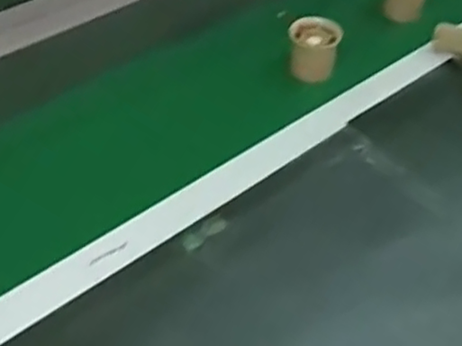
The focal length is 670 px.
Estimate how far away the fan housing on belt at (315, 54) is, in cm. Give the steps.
Endpoints: (315, 16), (315, 84)
True span ~ 7.7 cm
Span in pixels = 84 - 16 = 68 px
Depth = focal length * true span / span in pixels = 670 * 7.7 / 68 = 75.9 cm
